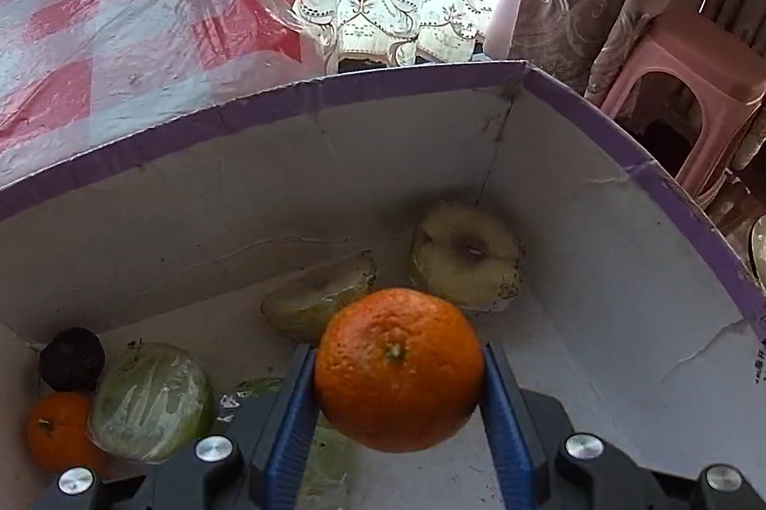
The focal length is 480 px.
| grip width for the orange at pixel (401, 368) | 3.8 cm. |
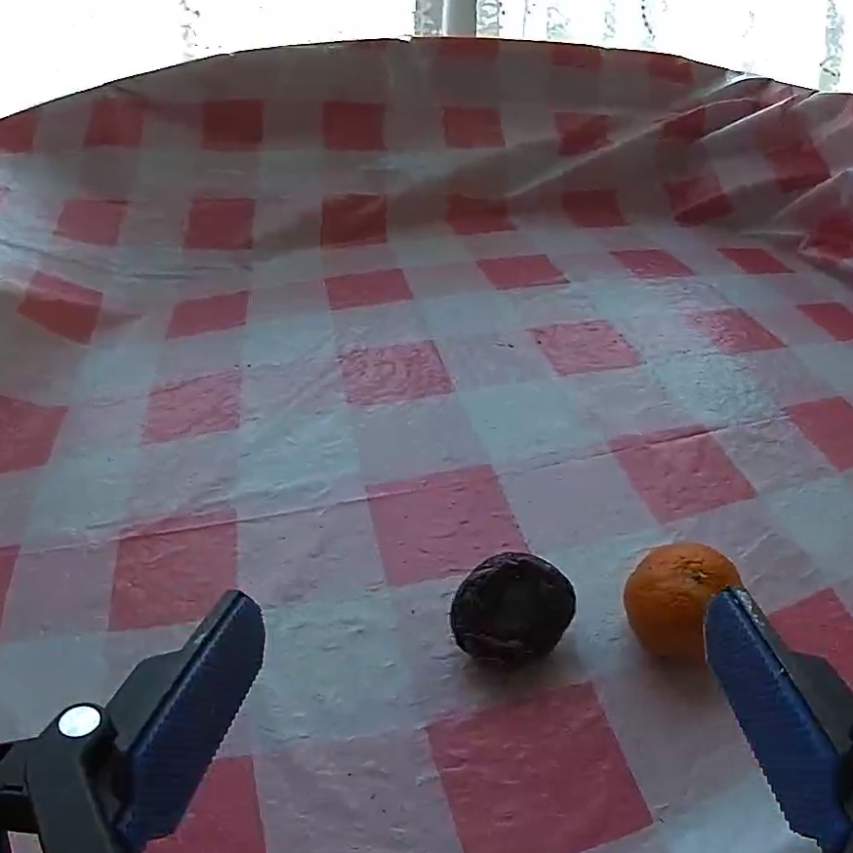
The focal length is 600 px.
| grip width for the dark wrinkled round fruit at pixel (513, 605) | 3.7 cm. |
